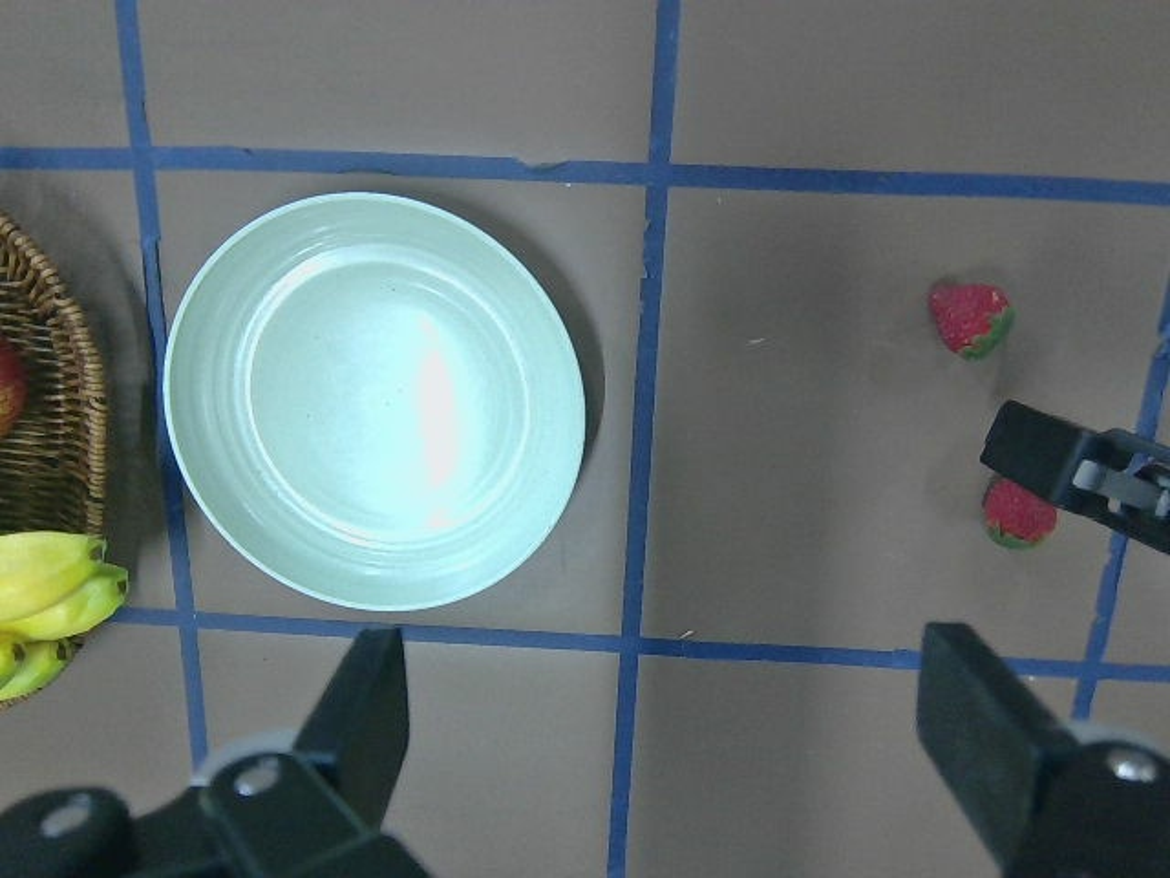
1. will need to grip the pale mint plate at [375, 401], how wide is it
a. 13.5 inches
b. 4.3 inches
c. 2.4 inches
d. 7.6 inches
d.
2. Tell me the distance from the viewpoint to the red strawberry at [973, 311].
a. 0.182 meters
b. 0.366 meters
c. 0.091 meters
b.
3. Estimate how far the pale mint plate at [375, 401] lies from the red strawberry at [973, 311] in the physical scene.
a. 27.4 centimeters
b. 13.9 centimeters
a.
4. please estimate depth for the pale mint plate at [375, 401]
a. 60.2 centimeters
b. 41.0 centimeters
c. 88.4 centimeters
b.
